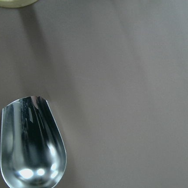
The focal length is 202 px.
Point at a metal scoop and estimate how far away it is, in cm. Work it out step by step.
Position in the image: (32, 148)
Edges: (0, 152), (66, 152)
Size in the image = 66 − 0 = 66 px
Physical size ≈ 9.8 cm
Depth = focal length × physical size ÷ size in the image = 202 × 9.8 ÷ 66 = 30.0 cm
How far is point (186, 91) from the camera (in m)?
0.349
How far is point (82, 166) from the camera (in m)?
0.342
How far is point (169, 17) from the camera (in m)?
0.343
